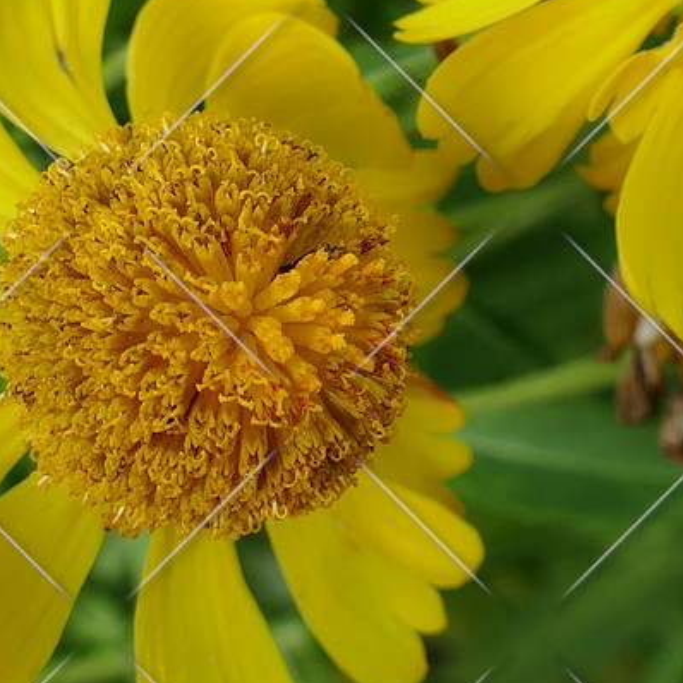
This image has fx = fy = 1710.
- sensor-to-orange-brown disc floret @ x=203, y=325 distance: 7.7 cm
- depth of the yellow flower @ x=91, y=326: 7.8 cm
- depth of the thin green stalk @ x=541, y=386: 9.5 cm
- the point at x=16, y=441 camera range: 8.5 cm
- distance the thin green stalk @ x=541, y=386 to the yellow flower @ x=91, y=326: 2.9 cm
